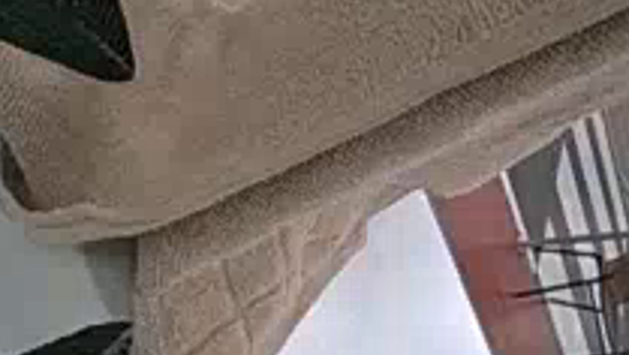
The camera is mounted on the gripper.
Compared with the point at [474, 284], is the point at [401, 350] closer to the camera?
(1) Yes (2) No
1
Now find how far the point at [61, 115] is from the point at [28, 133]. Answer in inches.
0.5 inches
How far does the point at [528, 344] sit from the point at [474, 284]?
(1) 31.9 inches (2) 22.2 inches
1
